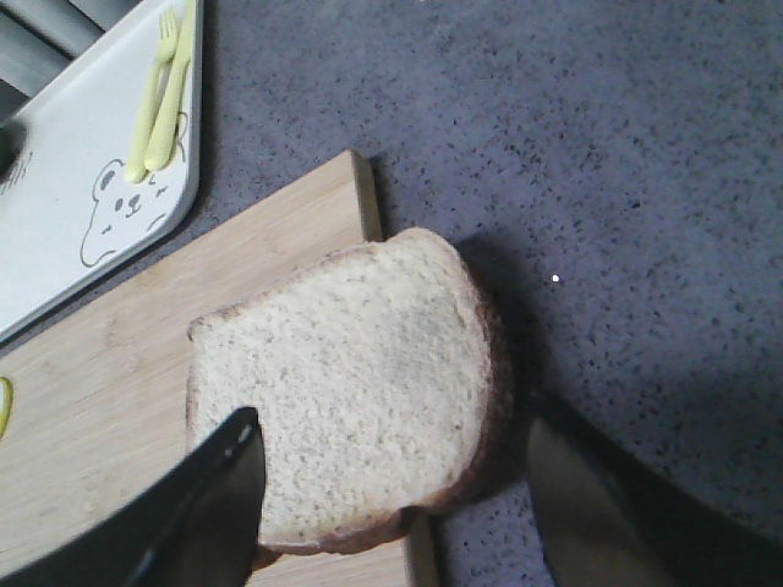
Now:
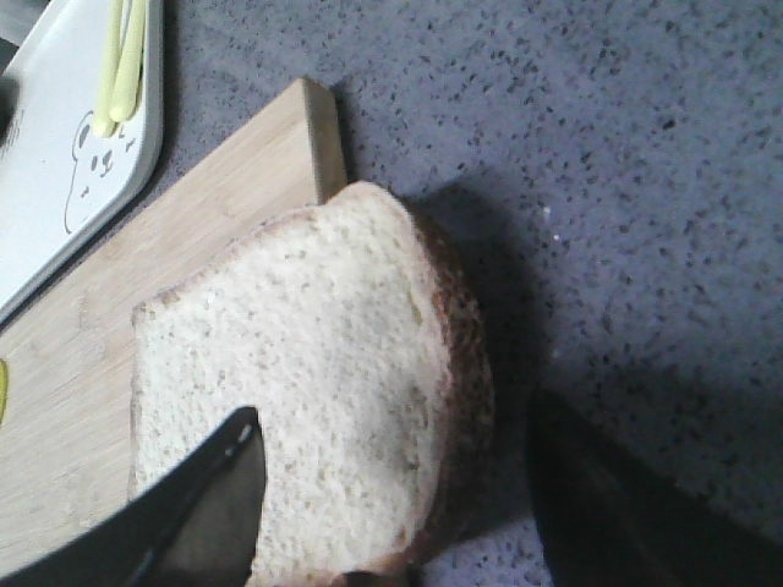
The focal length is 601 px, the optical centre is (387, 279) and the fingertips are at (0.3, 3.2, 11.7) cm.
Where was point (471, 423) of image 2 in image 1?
[502, 397]
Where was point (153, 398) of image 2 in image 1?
[211, 394]
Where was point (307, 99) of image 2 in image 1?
[355, 166]
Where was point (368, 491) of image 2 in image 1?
[421, 447]
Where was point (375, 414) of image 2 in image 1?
[427, 392]
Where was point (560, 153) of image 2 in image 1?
[558, 220]
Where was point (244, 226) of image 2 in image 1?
[294, 260]
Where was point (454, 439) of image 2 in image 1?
[492, 406]
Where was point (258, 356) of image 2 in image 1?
[321, 355]
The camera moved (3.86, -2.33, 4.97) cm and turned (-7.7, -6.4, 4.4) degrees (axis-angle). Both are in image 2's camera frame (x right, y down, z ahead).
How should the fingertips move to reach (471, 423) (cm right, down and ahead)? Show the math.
Match in image 1: (502, 397)
Lens distortion: small
Without the rotation = (502, 397) rotated by (7.7, 6.4, -4.4) degrees = (577, 305)
Disparity in y = 305 - 423 = -118 px
Pixels from centre = 305 - 279 = 26 px
Depth = (focal length · move down - pixels from centre · move ahead) / disparity = (601 · (-2.33) - 26 · 4.97) / (-118) = (-1400.33 - 129.22) / (-118) = -1529.55 / (-118) = 13.0 cm
Right of the camera = (x - centre x) · depth / focal length = (471 - 387) · 13.0 / 601 = 1.8 cm
Down from the camera = (y - centre y) · depth / focal length = (423 - 279) · 13.0 / 601 = 3.1 cm
Offset = (right, down, depth) - fingertips = (1.8, 3.1, 13.0) - (0.3, 3.2, 11.7) = (1.5, -0.1, 1.3) cm
Between the fingers? maybe
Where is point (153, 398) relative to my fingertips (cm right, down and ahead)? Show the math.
Match in image 1: (211, 394)
Lens distortion: small
Without the rotation = (211, 394) rotated by (7.7, 6.4, -4.4) degrees = (290, 320)
Disparity in x = 290 - 153 = 137 px
Pixels from centre = 290 - 387 = -97 px
Depth = (focal length · move right - pixels from centre · move ahead) / disparity = (601 · 3.86 - (-97) · 4.97) / 137 = (2319.86 - (-482.09)) / 137 = 2801.95 / 137 = 20.5 cm
Right of the camera = (x - centre x) · depth / focal length = (153 - 387) · 20.5 / 601 = -8.0 cm
Down from the camera = (y - centre y) · depth / focal length = (398 - 279) · 20.5 / 601 = 4.1 cm
Offset = (right, down, depth) - fingertips = (-8.0, 4.1, 20.5) - (0.3, 3.2, 11.7) = (-8.3, 0.9, 8.8) cm
Between the fingers? no
